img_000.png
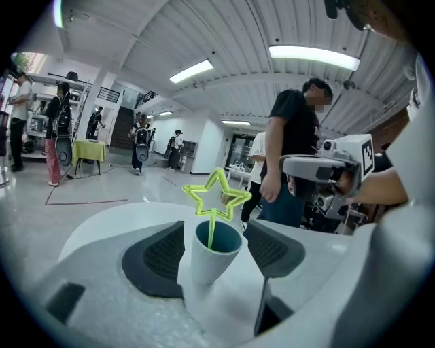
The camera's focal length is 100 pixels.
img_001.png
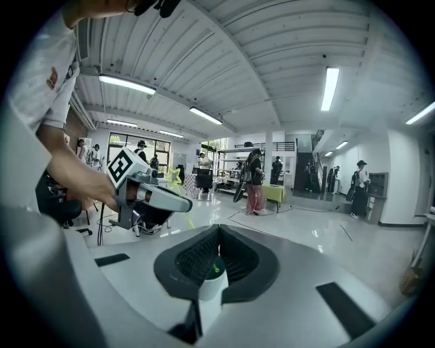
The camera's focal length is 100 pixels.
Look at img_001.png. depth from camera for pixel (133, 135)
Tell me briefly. Approximately 4.14 meters.
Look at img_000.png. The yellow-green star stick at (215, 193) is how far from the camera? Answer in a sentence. It's about 2.81 meters away.
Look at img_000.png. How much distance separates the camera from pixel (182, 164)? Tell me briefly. Close to 4.02 meters.
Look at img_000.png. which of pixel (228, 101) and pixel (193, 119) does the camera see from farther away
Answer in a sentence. I think pixel (193, 119).
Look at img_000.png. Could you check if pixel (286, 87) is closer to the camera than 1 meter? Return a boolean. false
